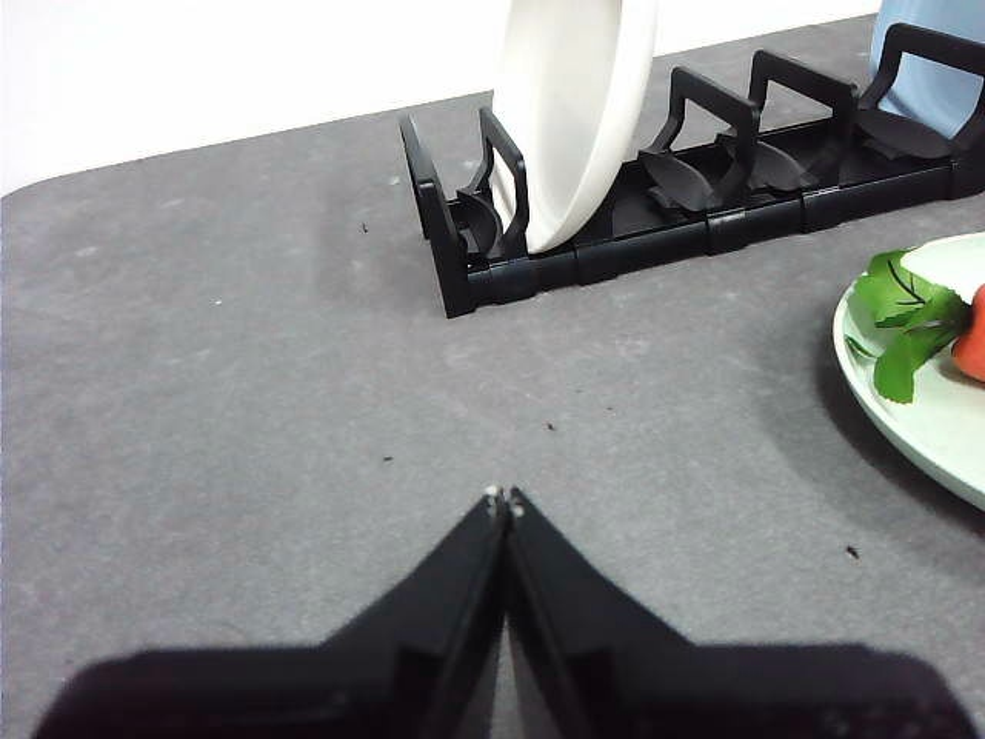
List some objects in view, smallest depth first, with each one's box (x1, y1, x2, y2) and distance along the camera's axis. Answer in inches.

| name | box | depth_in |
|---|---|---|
| white plate | [833, 234, 985, 510] | 10.7 |
| green leafy vegetable | [846, 251, 970, 403] | 11.3 |
| white plate | [491, 0, 657, 254] | 16.1 |
| black dish rack | [400, 23, 985, 317] | 17.2 |
| light blue plate | [870, 0, 985, 137] | 17.6 |

